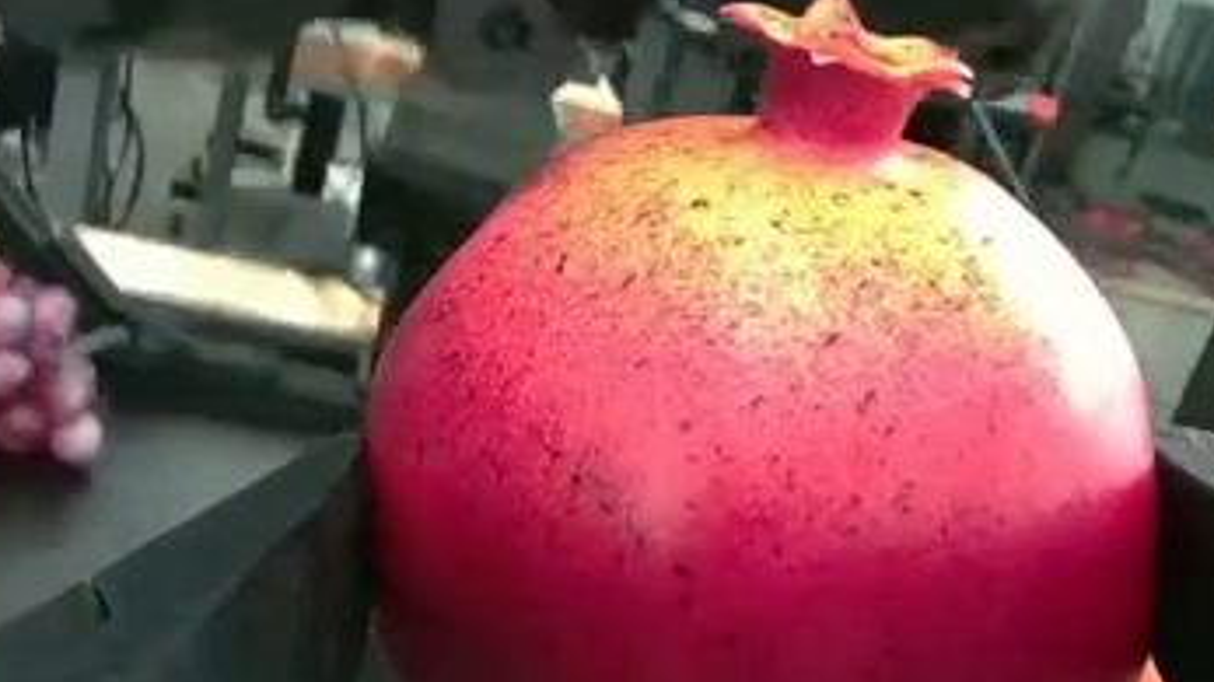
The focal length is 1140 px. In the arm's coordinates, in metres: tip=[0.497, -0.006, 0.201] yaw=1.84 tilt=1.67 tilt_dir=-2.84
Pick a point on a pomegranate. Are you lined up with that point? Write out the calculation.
Pomegranate: at (760, 428)
Going straight down, the gripper lands at: (782, 493)
Gap right in the image: about -0.008 m
Gap up in the image: about -0.022 m (measured in the arm's xy plane; from this camera angle, the point appears above the landing spot)
Image right, in the arm's axes = (cos(yaw), sin(yaw)) = (cos(1.84), sin(1.84)) = (-0.266, 0.964)
Image up, in the arm's axes = (-sin(yaw), cos(yaw)) = (-0.964, -0.266)
Move = gap right * image right + gap up * image up = -0.008 * (-0.266, 0.964) + (-0.022) * (-0.964, -0.266) = (0.023, -0.002) m
Goal = tip + move = (0.497, -0.006) + (0.023, -0.002) = (0.520, -0.008) m
Length of the move = sqrt(0.023^2 + (-0.002)^2) = 0.023 m
Lined up (within 0.02 m)? 0.023 >= 0.02, so no
